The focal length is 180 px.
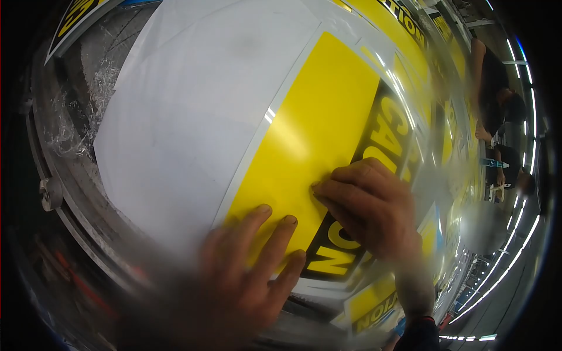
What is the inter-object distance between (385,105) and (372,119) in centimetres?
4.4

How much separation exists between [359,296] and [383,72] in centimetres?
40.8

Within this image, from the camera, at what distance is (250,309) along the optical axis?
0.122 meters

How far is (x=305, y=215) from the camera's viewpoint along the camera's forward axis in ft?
0.692

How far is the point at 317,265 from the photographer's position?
0.228m

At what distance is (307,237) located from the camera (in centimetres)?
21.5

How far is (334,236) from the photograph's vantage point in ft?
0.740

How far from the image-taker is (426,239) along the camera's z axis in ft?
1.005

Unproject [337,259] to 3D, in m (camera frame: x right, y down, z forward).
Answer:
(0.092, 0.123, 0.237)

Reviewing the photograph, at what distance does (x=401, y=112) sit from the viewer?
23.6cm

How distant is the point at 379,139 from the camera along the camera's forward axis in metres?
0.226

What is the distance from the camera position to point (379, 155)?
0.230 metres

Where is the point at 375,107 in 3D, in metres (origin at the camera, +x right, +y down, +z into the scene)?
(0.145, -0.100, 0.216)

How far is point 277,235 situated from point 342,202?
0.070m

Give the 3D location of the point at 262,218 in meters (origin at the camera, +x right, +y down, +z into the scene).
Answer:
(-0.013, 0.041, 0.176)
